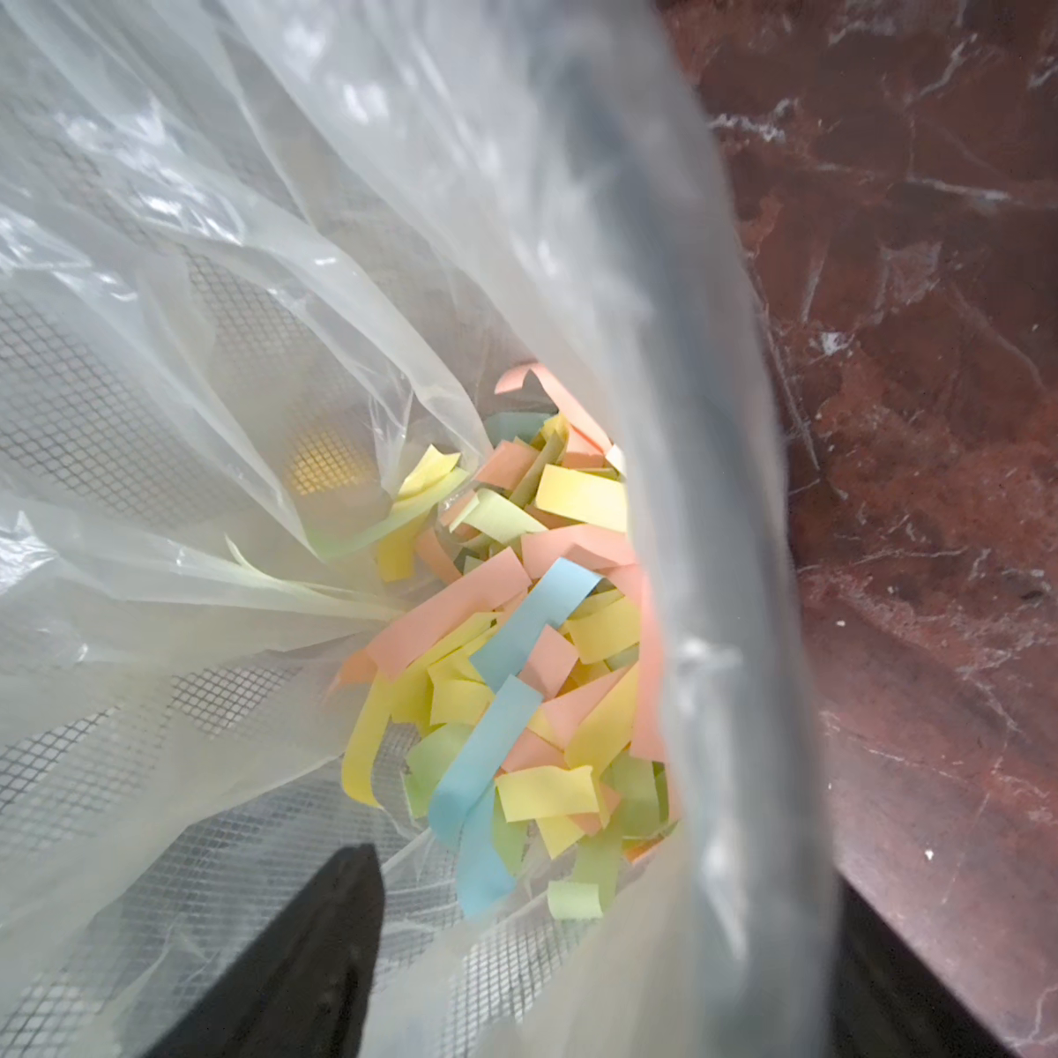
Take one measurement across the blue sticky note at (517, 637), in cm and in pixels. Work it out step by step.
Real size: about 6.0 cm
Endpoints: (482, 678), (581, 567)
Size in pixels = sqrt((581 - 482)^2 + (678 - 567)^2) = 149 px
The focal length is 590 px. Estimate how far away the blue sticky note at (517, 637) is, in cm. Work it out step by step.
Depth = focal length * real size / size in pixels = 590 * 6.0 / 149 = 23.8 cm
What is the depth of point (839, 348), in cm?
28.2
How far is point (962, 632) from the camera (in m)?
0.26
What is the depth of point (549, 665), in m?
0.24
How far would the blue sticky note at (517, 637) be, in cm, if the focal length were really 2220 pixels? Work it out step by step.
Depth = focal length * real size / size in pixels = 2220 * 6.0 / 149 = 89.4 cm
